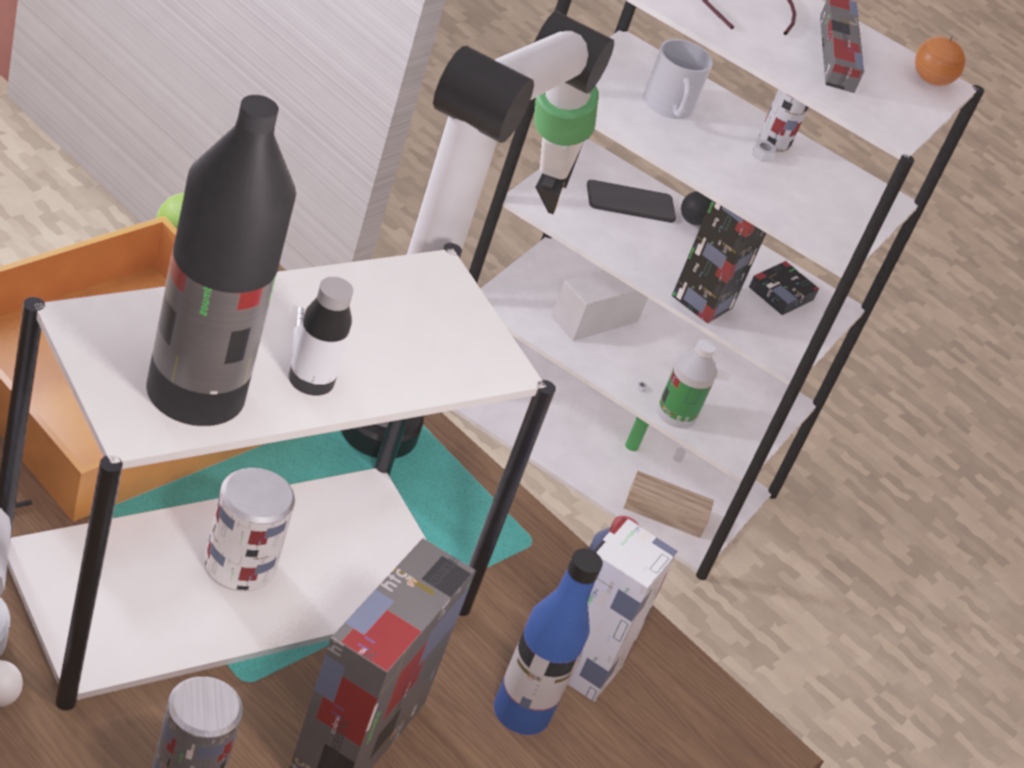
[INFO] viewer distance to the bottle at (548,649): 6.3 feet
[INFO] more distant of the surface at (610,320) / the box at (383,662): the surface at (610,320)
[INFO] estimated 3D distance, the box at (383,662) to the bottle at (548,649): 0.7 feet
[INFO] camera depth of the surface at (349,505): 7.1 feet
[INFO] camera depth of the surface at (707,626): 10.7 feet
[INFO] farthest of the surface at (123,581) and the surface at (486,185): the surface at (486,185)
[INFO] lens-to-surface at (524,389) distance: 6.2 feet
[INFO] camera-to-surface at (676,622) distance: 10.6 feet
